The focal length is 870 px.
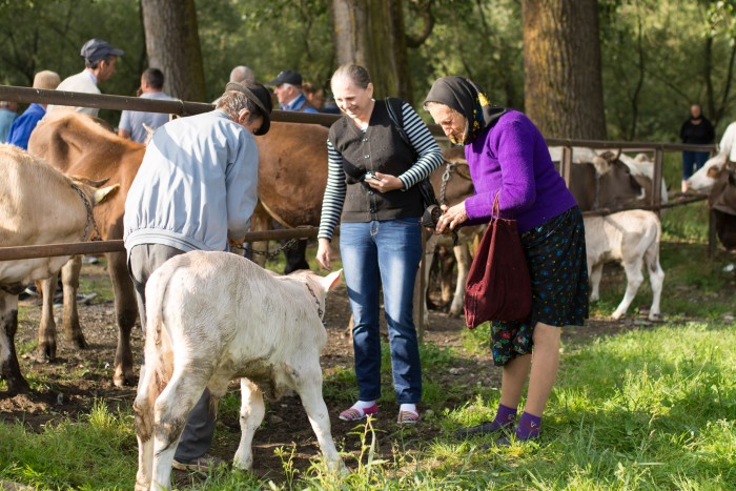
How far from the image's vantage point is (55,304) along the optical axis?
8344mm

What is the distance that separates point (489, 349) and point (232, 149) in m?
3.63

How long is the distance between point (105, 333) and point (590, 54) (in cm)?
754

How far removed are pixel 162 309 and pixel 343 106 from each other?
172 cm

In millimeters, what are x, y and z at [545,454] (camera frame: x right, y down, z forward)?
(829, 979, 4051)

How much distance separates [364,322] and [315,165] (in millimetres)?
2374

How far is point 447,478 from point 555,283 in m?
1.11

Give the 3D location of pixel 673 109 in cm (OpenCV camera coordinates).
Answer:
(1044, -464, 2959)

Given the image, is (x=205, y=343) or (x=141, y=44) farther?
(x=141, y=44)

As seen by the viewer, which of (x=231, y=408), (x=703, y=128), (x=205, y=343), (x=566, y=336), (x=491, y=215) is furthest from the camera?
(x=703, y=128)

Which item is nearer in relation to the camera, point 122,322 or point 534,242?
point 534,242

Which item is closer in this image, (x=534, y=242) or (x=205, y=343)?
(x=205, y=343)

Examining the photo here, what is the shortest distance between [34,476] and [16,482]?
0.26 ft

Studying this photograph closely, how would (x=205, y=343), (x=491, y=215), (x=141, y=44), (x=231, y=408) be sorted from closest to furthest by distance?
1. (x=205, y=343)
2. (x=491, y=215)
3. (x=231, y=408)
4. (x=141, y=44)

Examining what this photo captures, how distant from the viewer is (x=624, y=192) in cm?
1070

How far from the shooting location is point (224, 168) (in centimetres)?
379

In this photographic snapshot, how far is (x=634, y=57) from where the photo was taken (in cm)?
2852

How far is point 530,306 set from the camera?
419cm

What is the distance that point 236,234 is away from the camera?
3996 mm

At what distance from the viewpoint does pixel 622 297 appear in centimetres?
979

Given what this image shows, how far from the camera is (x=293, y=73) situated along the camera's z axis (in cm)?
873

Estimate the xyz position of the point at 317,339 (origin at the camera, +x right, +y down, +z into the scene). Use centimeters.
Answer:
(-23, 42, 391)

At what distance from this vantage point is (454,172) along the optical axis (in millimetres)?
8289
